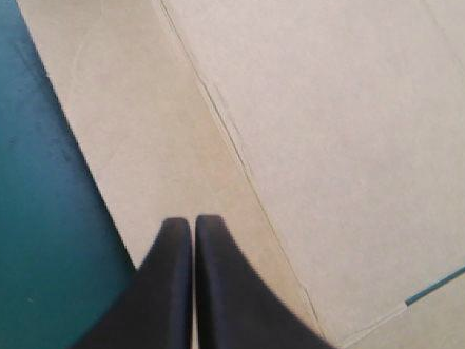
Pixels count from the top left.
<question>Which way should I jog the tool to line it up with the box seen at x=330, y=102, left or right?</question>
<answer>Right</answer>
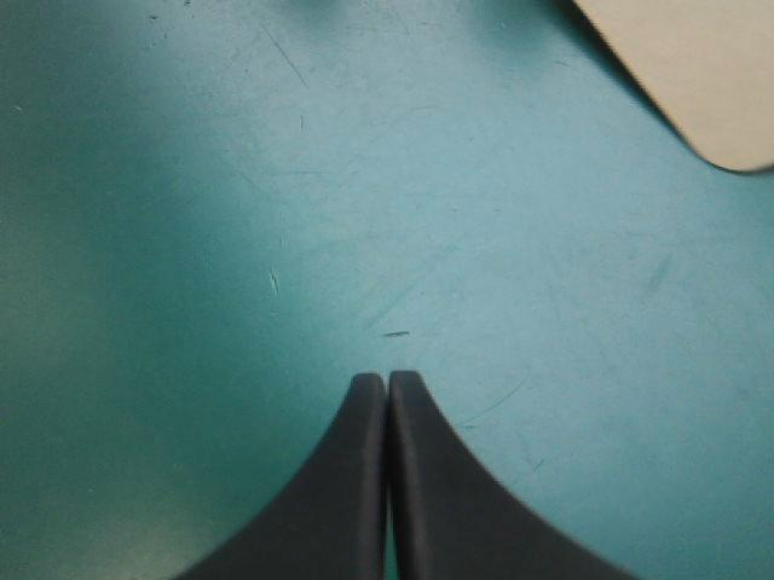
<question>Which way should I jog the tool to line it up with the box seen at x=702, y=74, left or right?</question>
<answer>Right</answer>
